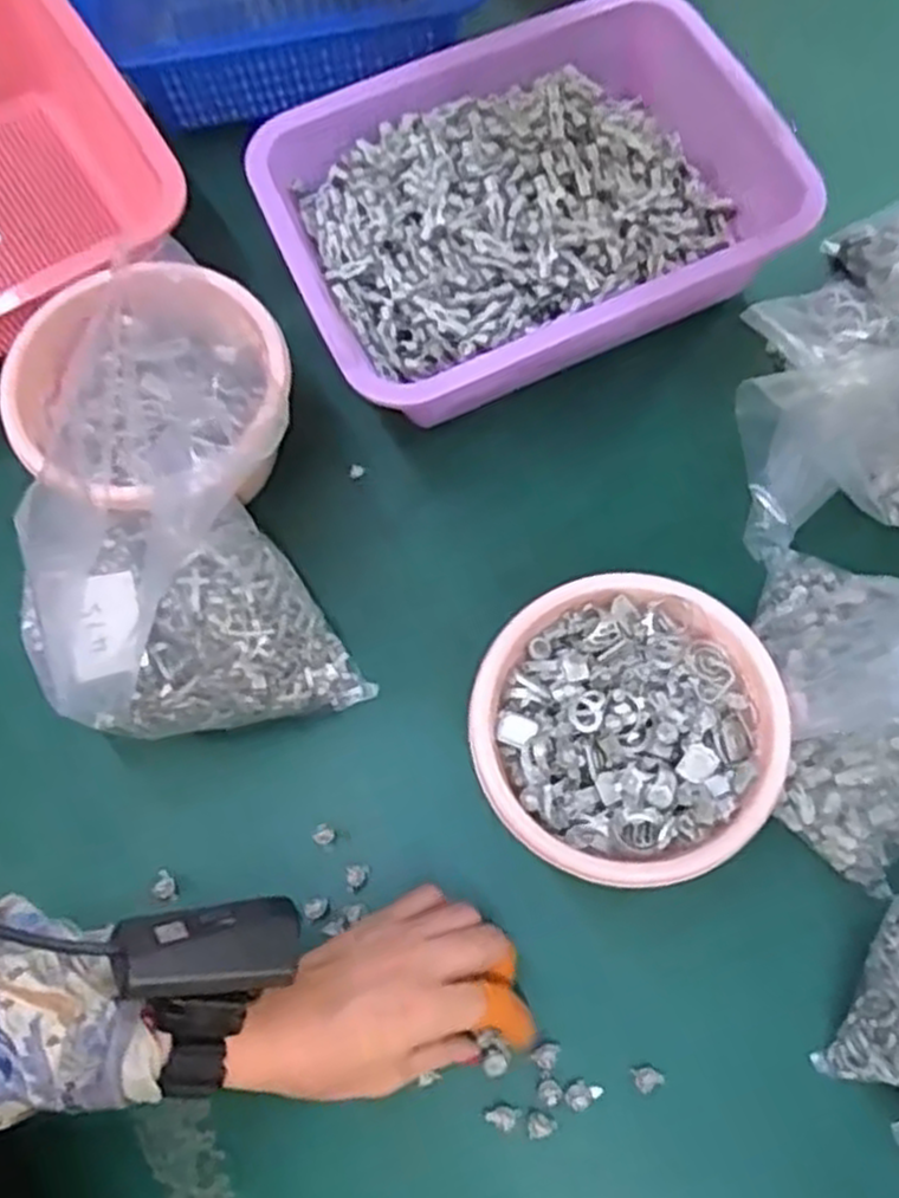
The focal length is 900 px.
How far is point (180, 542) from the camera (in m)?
0.45
